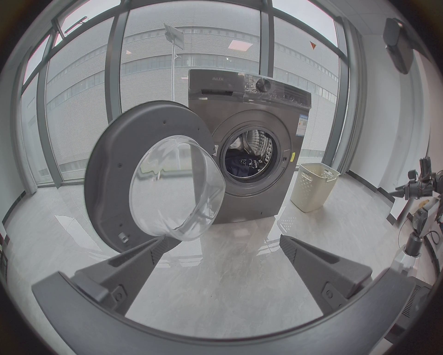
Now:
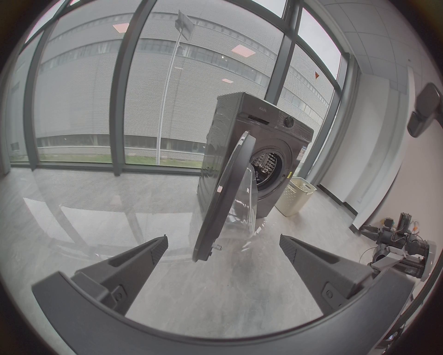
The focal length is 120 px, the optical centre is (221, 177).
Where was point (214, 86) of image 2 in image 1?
hidden
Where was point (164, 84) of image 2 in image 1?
[153, 94]
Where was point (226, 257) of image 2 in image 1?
[216, 263]
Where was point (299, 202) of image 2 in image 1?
[318, 193]
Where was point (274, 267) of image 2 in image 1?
[280, 279]
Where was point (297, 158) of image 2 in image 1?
[298, 133]
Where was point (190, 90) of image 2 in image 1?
[177, 93]
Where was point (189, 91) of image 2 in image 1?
[176, 94]
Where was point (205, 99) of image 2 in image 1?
hidden
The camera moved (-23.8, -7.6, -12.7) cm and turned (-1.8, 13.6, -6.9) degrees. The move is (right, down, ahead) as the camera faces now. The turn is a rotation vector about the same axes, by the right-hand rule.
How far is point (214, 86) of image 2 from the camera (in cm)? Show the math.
In image 1: hidden, so can't triangulate
Depth: about 98.6 cm
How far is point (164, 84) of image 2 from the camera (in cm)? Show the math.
In image 1: (153, 94)
Lens distortion: too large to triangulate
Depth: about 83.9 cm
